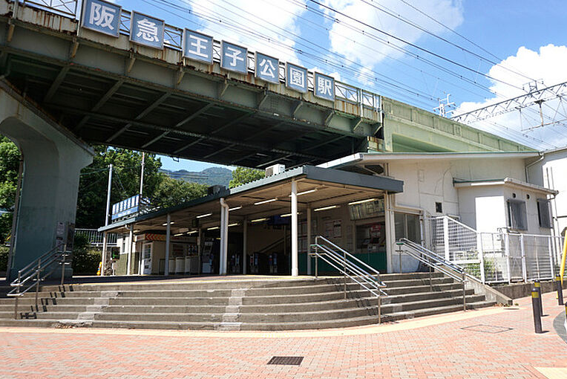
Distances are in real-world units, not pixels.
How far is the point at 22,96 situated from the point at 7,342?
33.2 feet

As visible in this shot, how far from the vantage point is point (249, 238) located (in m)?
26.4

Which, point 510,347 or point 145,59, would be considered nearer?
point 510,347

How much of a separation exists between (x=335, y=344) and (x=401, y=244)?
9.34m

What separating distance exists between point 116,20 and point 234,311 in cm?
1107

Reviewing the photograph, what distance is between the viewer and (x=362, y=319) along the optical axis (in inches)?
412

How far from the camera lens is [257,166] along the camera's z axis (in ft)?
98.8

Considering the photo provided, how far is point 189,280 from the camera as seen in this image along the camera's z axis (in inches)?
567

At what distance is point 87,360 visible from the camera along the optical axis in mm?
7159

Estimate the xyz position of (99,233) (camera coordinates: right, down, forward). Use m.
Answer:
(-16.96, 4.05, 41.91)

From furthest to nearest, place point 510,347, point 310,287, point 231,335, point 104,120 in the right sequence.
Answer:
point 104,120 → point 310,287 → point 231,335 → point 510,347

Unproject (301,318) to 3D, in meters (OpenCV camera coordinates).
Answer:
(0.42, 2.91, 10.12)

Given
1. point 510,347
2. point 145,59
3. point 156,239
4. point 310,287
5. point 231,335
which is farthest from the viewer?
point 156,239

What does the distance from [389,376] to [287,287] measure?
18.5 feet

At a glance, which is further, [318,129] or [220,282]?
[318,129]

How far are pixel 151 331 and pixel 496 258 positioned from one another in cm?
1193

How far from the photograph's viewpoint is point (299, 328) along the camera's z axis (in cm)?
997

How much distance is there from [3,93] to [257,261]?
14.6 m

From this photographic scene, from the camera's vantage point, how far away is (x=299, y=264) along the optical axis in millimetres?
20649

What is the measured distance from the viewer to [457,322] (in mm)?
10495

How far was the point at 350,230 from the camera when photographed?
19269mm

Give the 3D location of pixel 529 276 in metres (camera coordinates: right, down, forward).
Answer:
(9.60, 3.40, 17.03)

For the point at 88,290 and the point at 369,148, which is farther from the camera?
the point at 369,148
